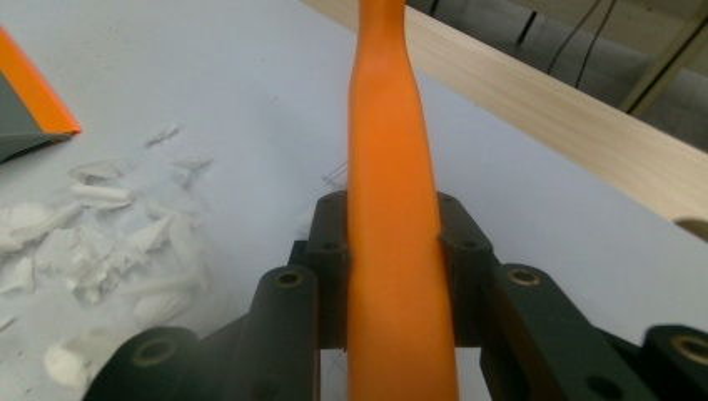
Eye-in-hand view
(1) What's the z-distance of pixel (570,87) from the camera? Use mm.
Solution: I'd say 284 mm.
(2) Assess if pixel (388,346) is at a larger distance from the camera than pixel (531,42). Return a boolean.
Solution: false
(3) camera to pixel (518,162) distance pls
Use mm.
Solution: Depth: 208 mm.
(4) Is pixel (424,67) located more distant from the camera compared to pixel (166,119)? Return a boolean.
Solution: true
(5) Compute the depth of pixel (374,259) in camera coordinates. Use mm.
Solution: Maybe 76 mm.
